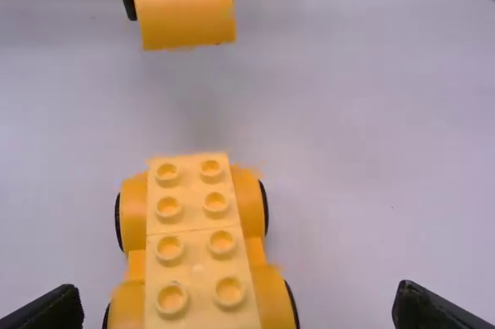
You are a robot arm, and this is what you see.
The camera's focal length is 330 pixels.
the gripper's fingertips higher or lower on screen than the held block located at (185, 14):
lower
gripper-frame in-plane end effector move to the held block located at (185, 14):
left by 1.8 cm, up by 7.6 cm
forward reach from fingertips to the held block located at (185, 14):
5.4 cm
